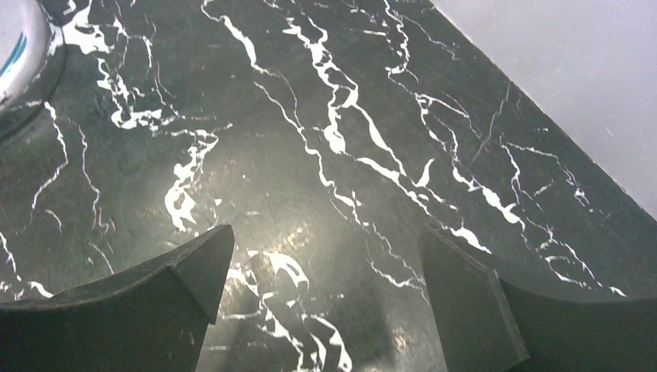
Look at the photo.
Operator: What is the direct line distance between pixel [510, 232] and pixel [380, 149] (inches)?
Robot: Approximately 4 inches
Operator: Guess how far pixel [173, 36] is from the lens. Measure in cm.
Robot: Approximately 24 centimeters
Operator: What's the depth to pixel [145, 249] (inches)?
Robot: Approximately 8 inches
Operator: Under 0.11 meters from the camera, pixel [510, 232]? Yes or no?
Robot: No
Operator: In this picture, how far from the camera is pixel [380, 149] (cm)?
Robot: Approximately 23 centimeters
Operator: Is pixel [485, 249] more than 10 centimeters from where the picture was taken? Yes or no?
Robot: Yes
